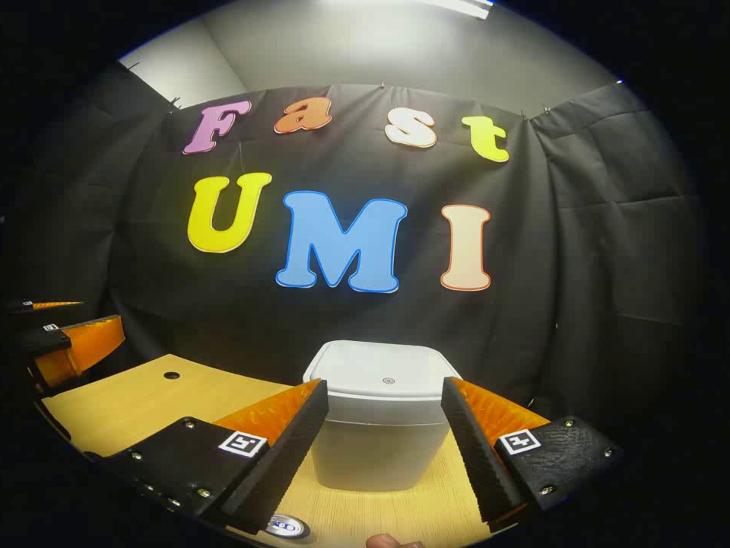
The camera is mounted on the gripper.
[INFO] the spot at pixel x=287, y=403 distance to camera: 11.0cm
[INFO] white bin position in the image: x=377, y=426
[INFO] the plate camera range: can't see any plate
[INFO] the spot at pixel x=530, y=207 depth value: 66.6cm
